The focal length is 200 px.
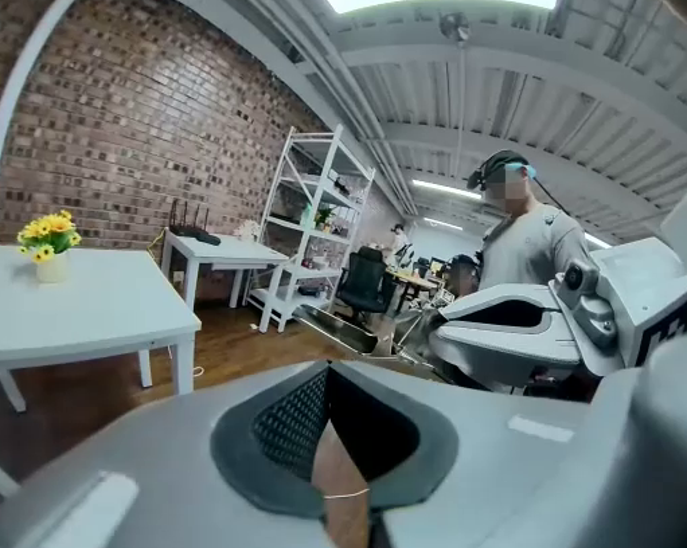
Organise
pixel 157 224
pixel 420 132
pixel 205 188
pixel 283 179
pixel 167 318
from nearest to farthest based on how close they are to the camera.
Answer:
pixel 167 318
pixel 157 224
pixel 205 188
pixel 283 179
pixel 420 132

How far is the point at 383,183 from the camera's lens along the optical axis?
432.9 centimetres

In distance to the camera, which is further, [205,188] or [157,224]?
[205,188]

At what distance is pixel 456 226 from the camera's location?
4707mm

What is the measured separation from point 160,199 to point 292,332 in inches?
62.61

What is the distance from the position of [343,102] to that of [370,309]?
2392mm

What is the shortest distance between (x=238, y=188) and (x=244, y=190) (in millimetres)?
63

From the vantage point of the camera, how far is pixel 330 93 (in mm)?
1875

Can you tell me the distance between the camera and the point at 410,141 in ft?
8.446

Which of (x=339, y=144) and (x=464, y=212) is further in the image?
(x=464, y=212)

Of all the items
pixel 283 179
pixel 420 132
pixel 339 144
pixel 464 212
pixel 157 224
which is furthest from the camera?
pixel 464 212

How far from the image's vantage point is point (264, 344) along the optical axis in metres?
1.587

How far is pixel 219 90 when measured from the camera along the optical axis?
102.8 centimetres

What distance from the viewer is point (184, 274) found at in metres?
1.398

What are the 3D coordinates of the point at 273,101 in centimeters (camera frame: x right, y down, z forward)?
(-63.0, -161.2, 145.4)

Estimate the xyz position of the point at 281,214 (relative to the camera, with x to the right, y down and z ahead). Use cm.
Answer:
(-69.4, -67.6, 215.8)

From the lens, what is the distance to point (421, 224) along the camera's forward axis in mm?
5170

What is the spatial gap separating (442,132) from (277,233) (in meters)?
2.630

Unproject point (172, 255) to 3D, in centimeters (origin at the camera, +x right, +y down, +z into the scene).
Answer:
(-129.8, -12.8, 124.5)

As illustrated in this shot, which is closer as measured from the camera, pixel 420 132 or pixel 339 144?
pixel 339 144

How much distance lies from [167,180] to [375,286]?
7.754 ft

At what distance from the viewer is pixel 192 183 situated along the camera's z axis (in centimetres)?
120.7

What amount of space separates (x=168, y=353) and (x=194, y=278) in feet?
2.043
